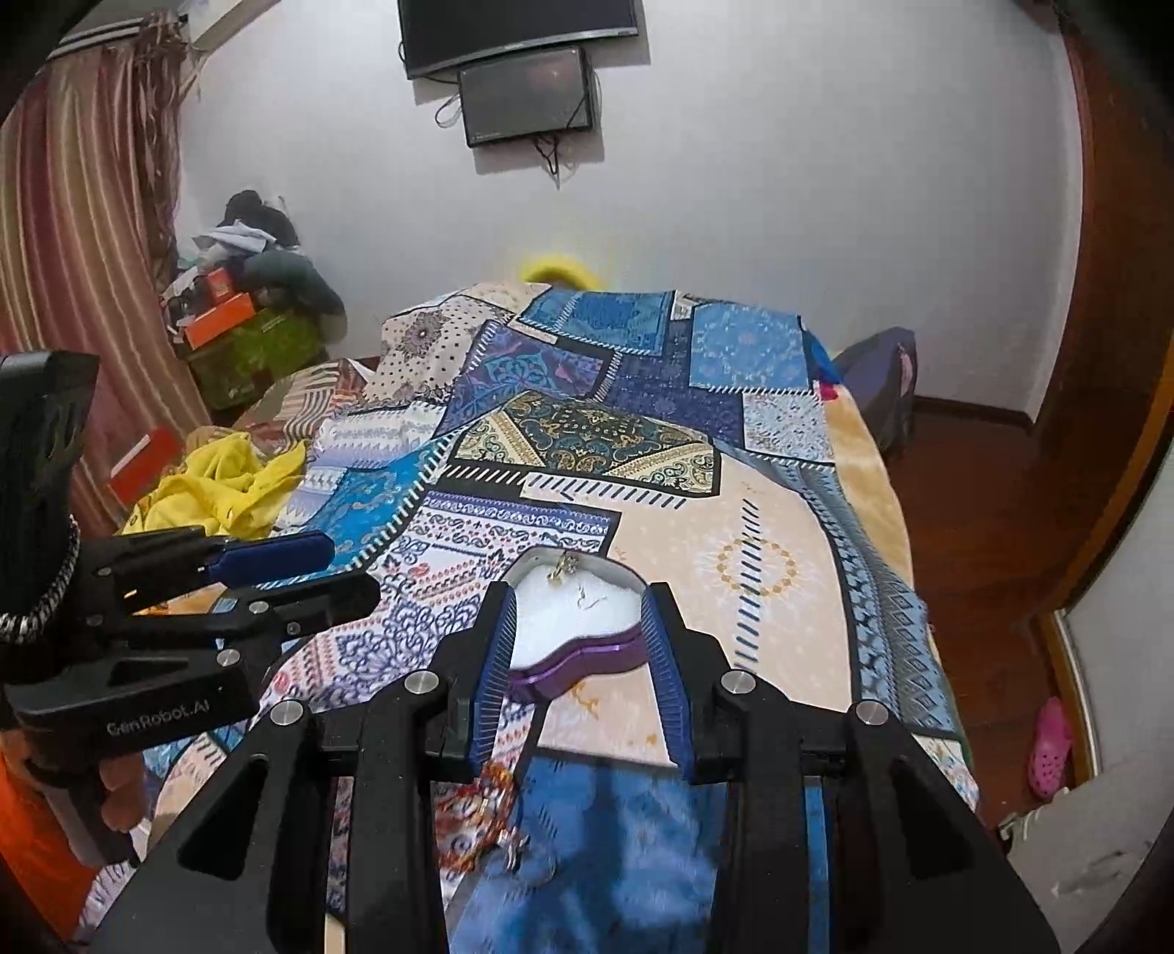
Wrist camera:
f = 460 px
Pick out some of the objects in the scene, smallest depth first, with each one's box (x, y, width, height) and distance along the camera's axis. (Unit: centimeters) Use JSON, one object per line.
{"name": "patchwork bedspread", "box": [148, 285, 829, 666], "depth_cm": 40.7}
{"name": "yellow cloth", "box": [823, 385, 91, 201], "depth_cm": 48.7}
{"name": "yellow cloth", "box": [121, 433, 185, 106], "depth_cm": 55.2}
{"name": "orange box", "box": [205, 268, 31, 37], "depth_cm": 107.8}
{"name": "orange box", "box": [184, 293, 71, 56], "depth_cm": 116.0}

